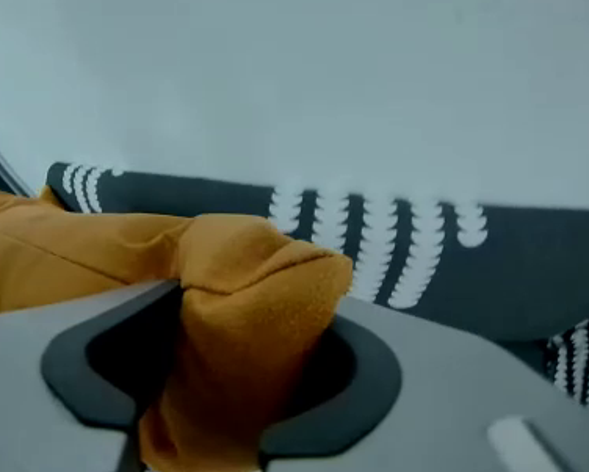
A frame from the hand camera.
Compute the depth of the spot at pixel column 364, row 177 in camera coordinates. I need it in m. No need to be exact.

0.33 meters.

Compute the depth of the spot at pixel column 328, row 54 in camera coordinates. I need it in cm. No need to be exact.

21 centimeters.

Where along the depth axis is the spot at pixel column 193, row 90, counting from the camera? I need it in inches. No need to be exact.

10 inches.

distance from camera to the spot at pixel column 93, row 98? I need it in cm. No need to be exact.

27 centimeters.

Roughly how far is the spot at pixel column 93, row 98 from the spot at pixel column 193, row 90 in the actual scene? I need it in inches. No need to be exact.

9 inches.

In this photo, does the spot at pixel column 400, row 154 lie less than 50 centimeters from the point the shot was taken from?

Yes.

